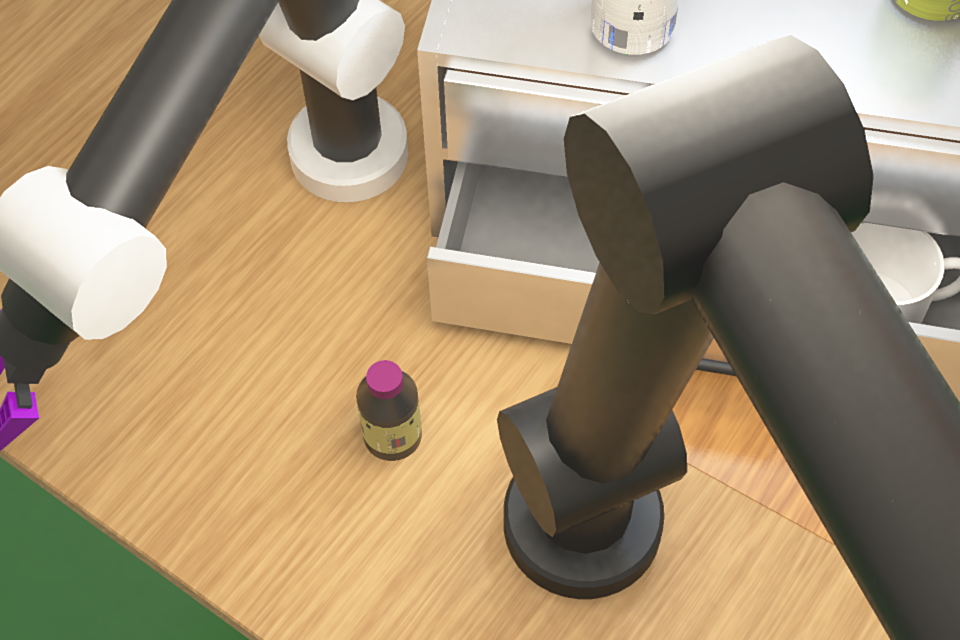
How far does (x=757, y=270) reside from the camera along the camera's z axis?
665 mm

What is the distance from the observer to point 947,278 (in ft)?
4.513

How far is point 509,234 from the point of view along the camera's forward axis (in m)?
1.409

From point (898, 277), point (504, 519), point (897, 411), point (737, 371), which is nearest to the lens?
point (897, 411)

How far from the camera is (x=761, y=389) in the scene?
0.670 meters

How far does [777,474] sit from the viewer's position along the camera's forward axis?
4.250 feet

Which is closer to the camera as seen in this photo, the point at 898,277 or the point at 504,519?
the point at 504,519

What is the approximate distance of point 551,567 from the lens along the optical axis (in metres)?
1.218

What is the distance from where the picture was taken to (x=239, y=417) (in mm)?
1334

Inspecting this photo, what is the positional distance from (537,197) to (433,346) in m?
0.183

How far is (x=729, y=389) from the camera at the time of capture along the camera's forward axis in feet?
4.396

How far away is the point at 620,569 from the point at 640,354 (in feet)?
1.354

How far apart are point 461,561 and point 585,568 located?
0.362 feet

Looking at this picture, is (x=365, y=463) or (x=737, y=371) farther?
(x=365, y=463)

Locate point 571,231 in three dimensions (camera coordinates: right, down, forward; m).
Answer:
(0.087, -0.084, 1.409)

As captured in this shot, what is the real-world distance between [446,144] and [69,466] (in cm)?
43.7

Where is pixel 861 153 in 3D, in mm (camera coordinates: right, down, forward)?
(176, -77, 687)

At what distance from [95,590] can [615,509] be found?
1.292 m

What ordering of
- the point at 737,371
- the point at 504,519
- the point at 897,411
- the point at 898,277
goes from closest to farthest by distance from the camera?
the point at 897,411 → the point at 737,371 → the point at 504,519 → the point at 898,277

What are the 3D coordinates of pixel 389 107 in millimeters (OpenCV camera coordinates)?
(-90, -210, 1472)

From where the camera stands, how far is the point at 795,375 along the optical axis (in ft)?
2.142

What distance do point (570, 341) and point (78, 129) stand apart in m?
0.558
